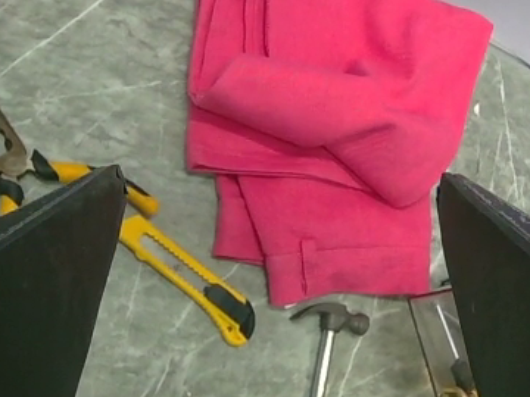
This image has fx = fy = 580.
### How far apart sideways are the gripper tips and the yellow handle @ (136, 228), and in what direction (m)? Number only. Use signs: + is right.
-0.118

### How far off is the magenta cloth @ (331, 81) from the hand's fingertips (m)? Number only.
0.313

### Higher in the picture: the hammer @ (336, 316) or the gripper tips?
the gripper tips

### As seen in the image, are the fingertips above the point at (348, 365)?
yes

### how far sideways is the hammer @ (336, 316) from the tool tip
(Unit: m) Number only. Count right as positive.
0.032

